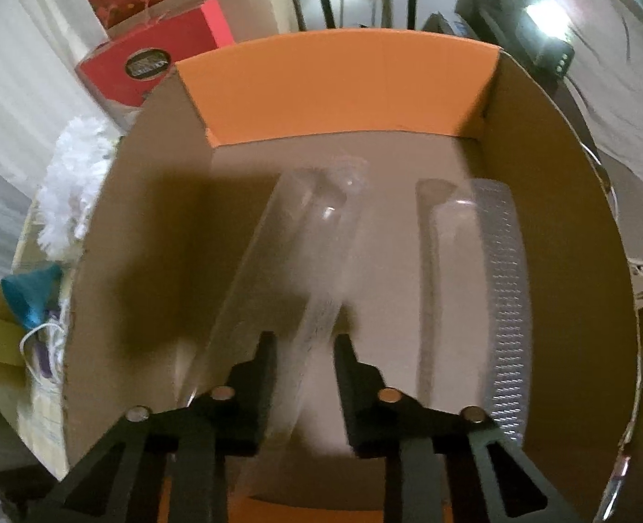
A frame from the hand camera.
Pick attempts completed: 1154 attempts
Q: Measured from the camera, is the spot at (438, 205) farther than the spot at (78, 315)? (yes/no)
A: Yes.
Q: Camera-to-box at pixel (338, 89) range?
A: 18 cm, roughly.
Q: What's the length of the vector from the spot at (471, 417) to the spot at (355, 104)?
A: I get 21 cm.
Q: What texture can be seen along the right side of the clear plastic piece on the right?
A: It has rows of small raised bumps or dimples.
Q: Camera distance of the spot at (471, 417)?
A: Roughly 7 cm.
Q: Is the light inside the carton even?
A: No, there are darker shadows on parts of the cardboard, especially toward the left.
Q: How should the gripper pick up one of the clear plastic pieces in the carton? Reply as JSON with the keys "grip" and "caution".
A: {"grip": "close the jaws gently on an edge of the plastic", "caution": "avoid squeezing hard, since thin plastic can crush or bend"}
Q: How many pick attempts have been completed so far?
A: 1154 attempts
